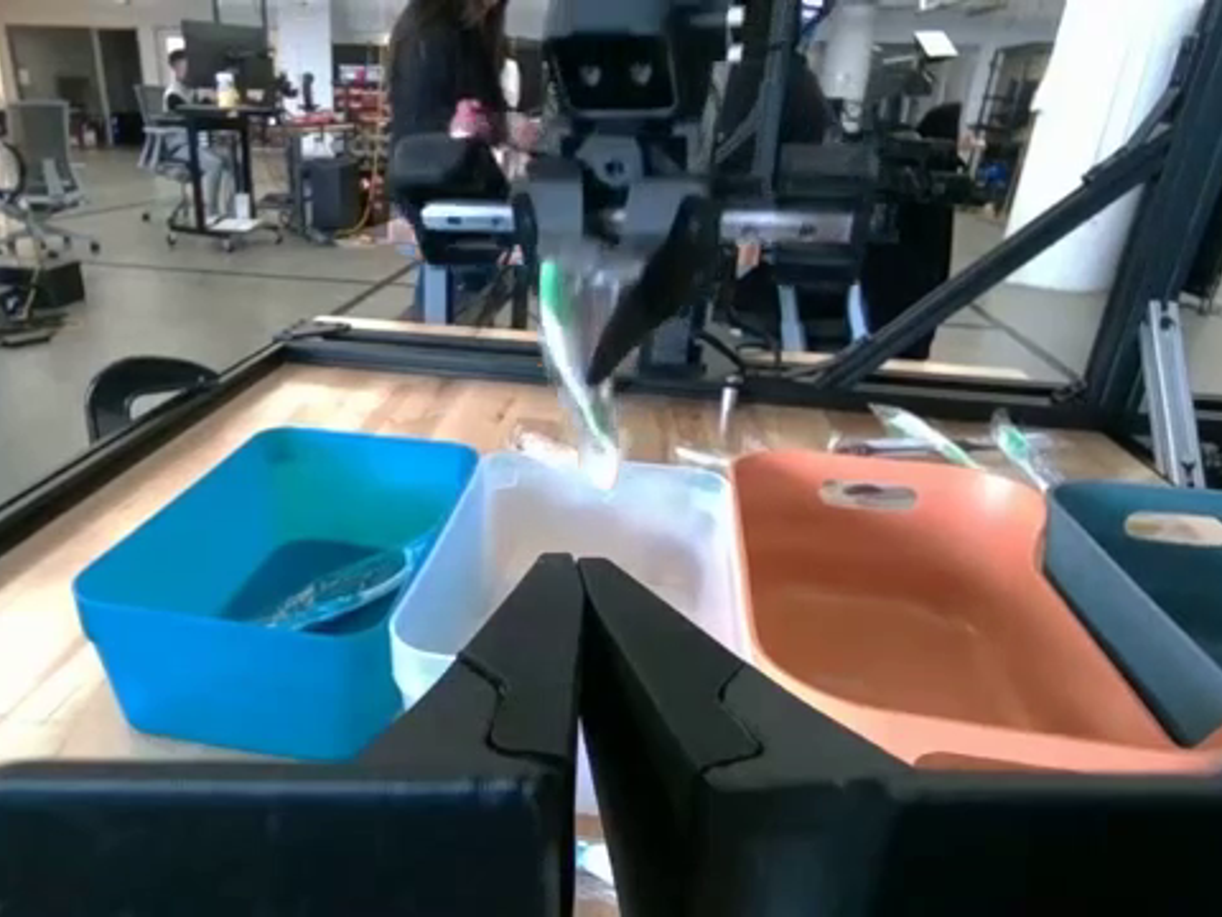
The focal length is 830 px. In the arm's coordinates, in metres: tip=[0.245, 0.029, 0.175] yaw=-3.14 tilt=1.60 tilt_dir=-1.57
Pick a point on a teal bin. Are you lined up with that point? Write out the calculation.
Teal bin: pixel (230, 668)
Going straight down, the gripper lands: below the image
Error right in the image ≈ -0.108 m
Error up in the image ≈ 0.168 m
Image right, in the arm's axes = (cos(yaw), sin(yaw)) = (cos(-3.14), sin(-3.14)) = (-1.000, -0.002)
Image up, in the arm's axes = (-sin(yaw), cos(yaw)) = (0.002, -1.000)
Move = error right * image right + error up * image up = -0.108 * (-1.000, -0.002) + 0.168 * (0.002, -1.000) = (0.108, -0.168) m
Target = tip + move = (0.245, 0.029) + (0.108, -0.168) = (0.353, -0.139) m
Distance to move = sqrt(0.108^2 + (-0.168)^2) = 0.200 m
Lined up (within 0.02 m)? 0.200 >= 0.02, so no
